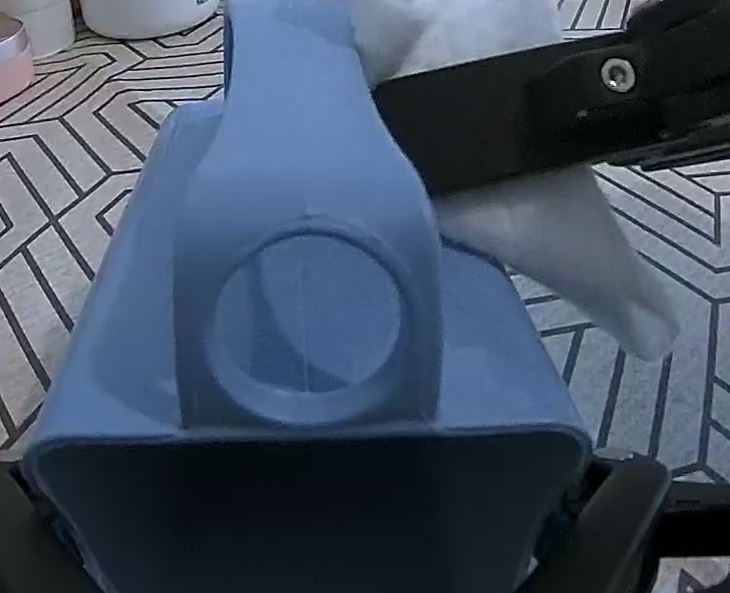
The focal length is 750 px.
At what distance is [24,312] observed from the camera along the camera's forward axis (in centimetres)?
20.0

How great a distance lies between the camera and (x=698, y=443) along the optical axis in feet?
0.565

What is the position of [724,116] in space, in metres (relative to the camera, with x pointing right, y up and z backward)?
(0.052, 0.025, -0.097)

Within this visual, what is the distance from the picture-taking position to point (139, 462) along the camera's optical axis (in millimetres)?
76

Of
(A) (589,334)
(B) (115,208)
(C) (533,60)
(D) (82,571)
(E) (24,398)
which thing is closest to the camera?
(D) (82,571)

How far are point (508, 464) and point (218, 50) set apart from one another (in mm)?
308

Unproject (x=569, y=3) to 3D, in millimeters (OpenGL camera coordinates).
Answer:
(123, 170, -407)

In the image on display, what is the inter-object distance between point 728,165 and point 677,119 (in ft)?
0.657

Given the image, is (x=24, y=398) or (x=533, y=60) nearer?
(x=533, y=60)

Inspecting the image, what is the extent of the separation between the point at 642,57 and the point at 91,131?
0.238 m

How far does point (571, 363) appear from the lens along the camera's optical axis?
0.192m

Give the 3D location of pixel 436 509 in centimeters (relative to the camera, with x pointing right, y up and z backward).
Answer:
(0.9, -2.5, -8.4)

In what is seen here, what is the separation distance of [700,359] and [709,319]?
0.018m

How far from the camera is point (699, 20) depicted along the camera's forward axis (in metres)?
0.090

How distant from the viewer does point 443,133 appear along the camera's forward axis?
106mm

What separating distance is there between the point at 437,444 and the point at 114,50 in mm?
326

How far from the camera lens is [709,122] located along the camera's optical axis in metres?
0.098

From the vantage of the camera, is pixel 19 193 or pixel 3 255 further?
pixel 19 193

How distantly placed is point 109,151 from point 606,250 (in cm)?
20.8

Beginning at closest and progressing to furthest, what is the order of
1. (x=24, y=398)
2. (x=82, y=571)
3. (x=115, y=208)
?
(x=82, y=571) < (x=24, y=398) < (x=115, y=208)

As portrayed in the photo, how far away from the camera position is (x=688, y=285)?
21.7cm

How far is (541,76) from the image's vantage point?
10.2cm

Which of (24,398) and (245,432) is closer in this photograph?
(245,432)
